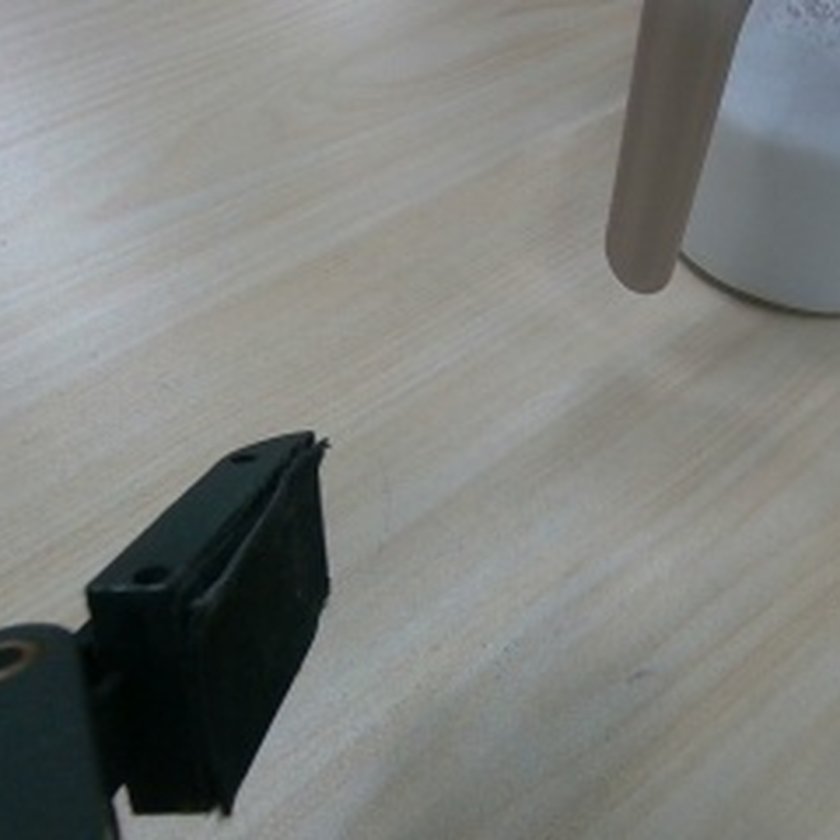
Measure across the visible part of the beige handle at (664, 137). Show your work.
Physical size ≈ 1.6 cm
Edge pixels: (624, 126), (705, 149)
Size in the image = sqrt((705 - 624)^2 + (149 - 126)^2) = 84 px
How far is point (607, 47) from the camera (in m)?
0.264
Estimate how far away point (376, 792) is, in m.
0.123
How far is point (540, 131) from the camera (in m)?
0.233
